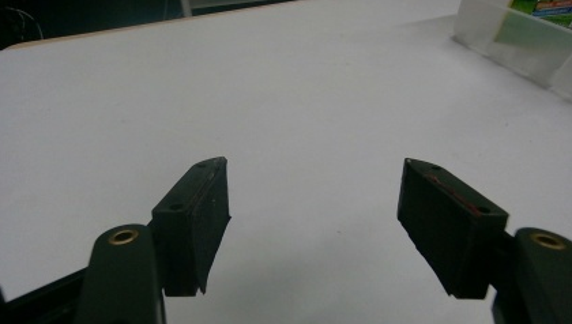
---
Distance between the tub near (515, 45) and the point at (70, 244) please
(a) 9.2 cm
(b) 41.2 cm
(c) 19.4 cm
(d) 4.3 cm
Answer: b
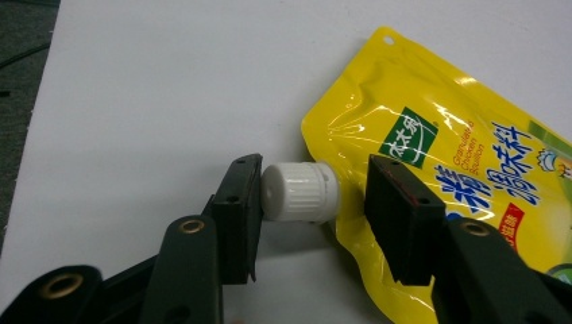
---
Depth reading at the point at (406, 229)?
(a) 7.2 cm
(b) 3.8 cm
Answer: a
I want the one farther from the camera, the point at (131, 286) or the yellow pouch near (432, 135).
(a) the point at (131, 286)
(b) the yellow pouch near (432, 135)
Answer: b
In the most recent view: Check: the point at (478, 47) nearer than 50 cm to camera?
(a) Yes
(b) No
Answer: a
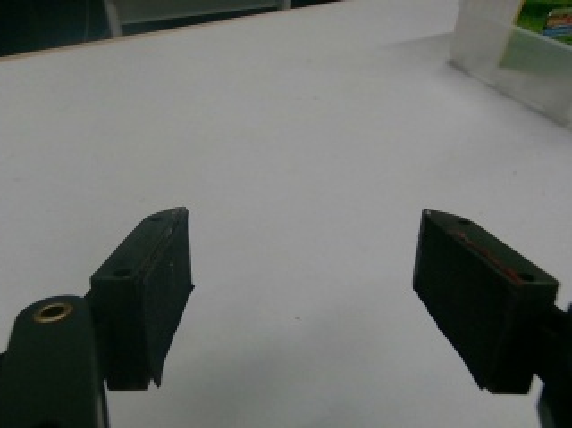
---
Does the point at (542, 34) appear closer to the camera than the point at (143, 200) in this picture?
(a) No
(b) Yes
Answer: a
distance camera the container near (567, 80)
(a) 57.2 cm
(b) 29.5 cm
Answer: b
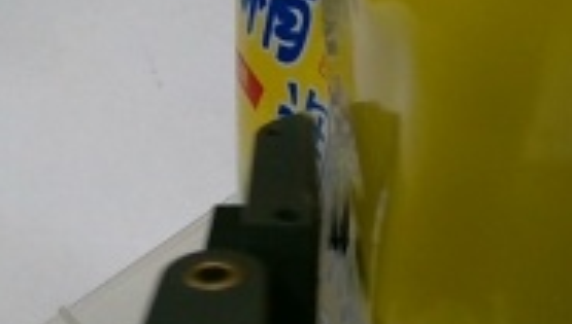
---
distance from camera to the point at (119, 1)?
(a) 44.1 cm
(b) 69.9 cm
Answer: a
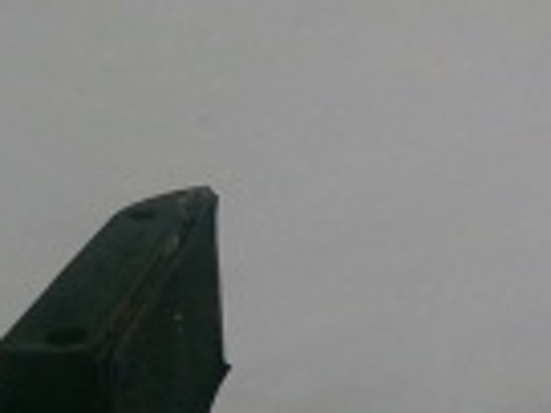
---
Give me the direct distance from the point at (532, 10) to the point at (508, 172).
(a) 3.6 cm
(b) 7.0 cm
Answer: b
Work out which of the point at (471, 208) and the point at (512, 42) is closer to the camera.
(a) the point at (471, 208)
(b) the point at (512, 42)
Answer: a
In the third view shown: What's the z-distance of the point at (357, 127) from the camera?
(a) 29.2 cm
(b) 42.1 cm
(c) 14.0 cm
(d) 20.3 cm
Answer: a
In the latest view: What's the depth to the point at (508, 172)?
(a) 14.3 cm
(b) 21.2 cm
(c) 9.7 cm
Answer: b
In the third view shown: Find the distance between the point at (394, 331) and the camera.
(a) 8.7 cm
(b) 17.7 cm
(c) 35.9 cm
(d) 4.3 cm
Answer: b
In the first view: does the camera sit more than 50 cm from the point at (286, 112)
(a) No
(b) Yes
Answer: a
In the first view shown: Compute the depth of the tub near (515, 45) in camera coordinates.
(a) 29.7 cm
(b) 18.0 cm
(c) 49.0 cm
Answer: a
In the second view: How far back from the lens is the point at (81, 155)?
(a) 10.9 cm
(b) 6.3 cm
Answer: a
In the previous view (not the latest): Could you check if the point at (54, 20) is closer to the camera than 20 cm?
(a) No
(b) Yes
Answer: a
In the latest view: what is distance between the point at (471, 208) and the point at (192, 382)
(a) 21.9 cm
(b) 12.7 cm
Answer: b
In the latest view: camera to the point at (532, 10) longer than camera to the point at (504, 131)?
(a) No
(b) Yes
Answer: b
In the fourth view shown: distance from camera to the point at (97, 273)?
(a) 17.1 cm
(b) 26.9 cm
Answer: b
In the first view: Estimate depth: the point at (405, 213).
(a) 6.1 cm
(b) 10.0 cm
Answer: b
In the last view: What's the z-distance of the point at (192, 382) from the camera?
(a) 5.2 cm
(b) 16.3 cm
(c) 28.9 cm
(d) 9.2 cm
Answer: d
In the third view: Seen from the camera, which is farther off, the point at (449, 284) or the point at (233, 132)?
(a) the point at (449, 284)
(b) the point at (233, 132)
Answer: b
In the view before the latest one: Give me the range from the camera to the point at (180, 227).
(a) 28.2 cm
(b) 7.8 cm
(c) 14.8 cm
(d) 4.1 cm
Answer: a
